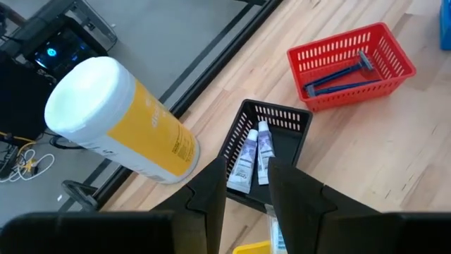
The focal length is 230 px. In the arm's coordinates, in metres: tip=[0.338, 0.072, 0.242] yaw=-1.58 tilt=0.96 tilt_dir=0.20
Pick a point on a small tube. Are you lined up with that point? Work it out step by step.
Small tube: at (240, 177)
Where the gripper would land, going straight down: (287, 239)
Offset right in the image: about -0.059 m
Offset up in the image: about 0.088 m
Image right, in the arm's axes = (cos(yaw), sin(yaw)) = (cos(-1.58), sin(-1.58)) = (-0.009, -1.000)
Image up, in the arm's axes = (-sin(yaw), cos(yaw)) = (1.000, -0.009)
Move = offset right * image right + offset up * image up = -0.059 * (-0.009, -1.000) + 0.088 * (1.000, -0.009) = (0.089, 0.058) m
New position = tip + move = (0.338, 0.072) + (0.089, 0.058) = (0.427, 0.130) m
Distance to move = sqrt(0.089^2 + 0.058^2) = 0.106 m
Lined up (within 0.02 m)? 0.106 >= 0.02, so no
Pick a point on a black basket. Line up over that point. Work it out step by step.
Black basket: at (289, 120)
Where the gripper would land, going straight down: (287, 239)
Offset right in the image: about 0.028 m
Offset up in the image: about 0.164 m
Image right, in the arm's axes = (cos(yaw), sin(yaw)) = (cos(-1.58), sin(-1.58)) = (-0.009, -1.000)
Image up, in the arm's axes = (-sin(yaw), cos(yaw)) = (1.000, -0.009)
Move = offset right * image right + offset up * image up = 0.028 * (-0.009, -1.000) + 0.164 * (1.000, -0.009) = (0.164, -0.029) m
New position = tip + move = (0.338, 0.072) + (0.164, -0.029) = (0.502, 0.043) m
Distance to move = sqrt(0.164^2 + (-0.029)^2) = 0.167 m
Lined up to begin with (within 0.02 m)? 0.167 >= 0.02, so no
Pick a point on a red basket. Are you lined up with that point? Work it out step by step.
Red basket: at (318, 58)
Where the gripper would land, going straight down: (287, 239)
Offset right in the image: about 0.097 m
Offset up in the image: about 0.280 m
Image right, in the arm's axes = (cos(yaw), sin(yaw)) = (cos(-1.58), sin(-1.58)) = (-0.009, -1.000)
Image up, in the arm's axes = (-sin(yaw), cos(yaw)) = (1.000, -0.009)
Move = offset right * image right + offset up * image up = 0.097 * (-0.009, -1.000) + 0.280 * (1.000, -0.009) = (0.279, -0.100) m
New position = tip + move = (0.338, 0.072) + (0.279, -0.100) = (0.617, -0.028) m
Distance to move = sqrt(0.279^2 + (-0.100)^2) = 0.296 m
Lined up (within 0.02 m)? 0.296 >= 0.02, so no
